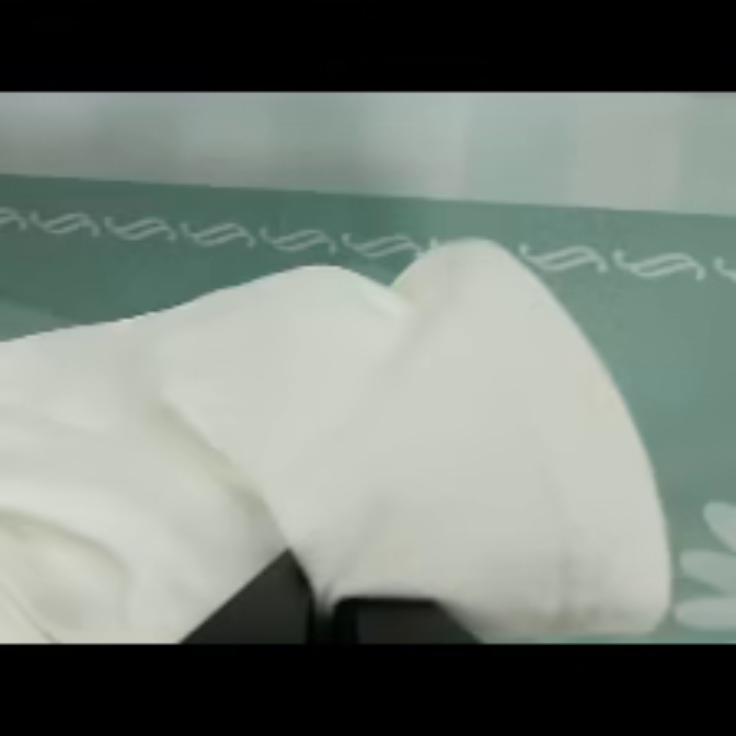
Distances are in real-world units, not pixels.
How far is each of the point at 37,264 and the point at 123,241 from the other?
0.043 m

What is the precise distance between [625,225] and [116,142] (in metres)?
0.214

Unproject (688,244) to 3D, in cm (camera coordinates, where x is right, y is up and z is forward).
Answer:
(13.8, 6.1, 28.3)

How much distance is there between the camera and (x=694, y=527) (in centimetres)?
30.0

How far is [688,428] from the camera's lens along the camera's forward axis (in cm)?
29.3

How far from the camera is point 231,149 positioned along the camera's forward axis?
318 millimetres

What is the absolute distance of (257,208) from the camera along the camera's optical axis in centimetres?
31.8

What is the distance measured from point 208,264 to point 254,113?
6.5cm

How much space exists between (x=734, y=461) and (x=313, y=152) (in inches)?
8.14

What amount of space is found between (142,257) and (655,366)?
0.218m

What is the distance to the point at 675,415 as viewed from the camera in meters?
0.293

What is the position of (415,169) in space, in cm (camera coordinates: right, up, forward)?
(3.9, 9.7, 30.4)

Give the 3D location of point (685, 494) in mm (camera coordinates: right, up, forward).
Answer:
(144, -34, 298)

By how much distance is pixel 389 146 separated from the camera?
0.304 metres

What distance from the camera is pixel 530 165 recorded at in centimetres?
29.4

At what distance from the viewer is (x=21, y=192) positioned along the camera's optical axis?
0.338 meters

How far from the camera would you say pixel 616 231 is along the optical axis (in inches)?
11.35

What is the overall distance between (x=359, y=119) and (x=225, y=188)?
0.206 feet
